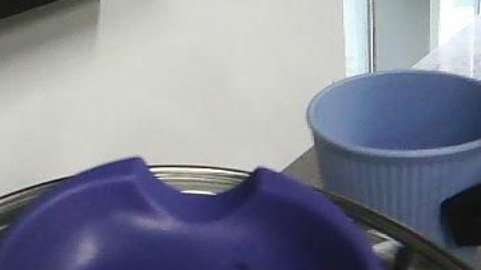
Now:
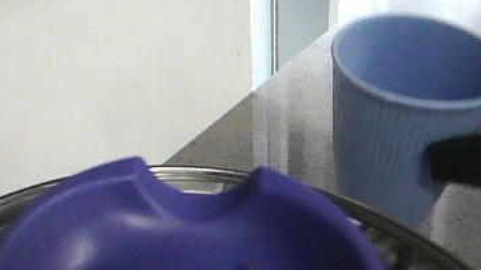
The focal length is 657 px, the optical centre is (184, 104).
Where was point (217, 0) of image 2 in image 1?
[312, 31]
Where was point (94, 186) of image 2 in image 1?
moved
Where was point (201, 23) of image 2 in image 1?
[296, 53]
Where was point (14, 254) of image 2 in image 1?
on the gripper
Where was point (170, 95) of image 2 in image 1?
[267, 122]
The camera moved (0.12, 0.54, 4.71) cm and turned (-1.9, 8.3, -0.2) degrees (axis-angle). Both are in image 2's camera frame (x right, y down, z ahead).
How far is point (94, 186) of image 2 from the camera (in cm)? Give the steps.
Same point in image 1: it moved, so can't triangulate
Estimated depth ≈ 12.1 cm
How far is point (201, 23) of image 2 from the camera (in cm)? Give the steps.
Same point in image 1: (296, 53)
Lens distortion: small
Without the rotation = (296, 53) rotated by (1.9, -8.3, 0.2) degrees = (200, 32)
Disparity in y = 32 - 23 = 9 px, too small to triangulate
Estimated depth ≈ 72.2 cm
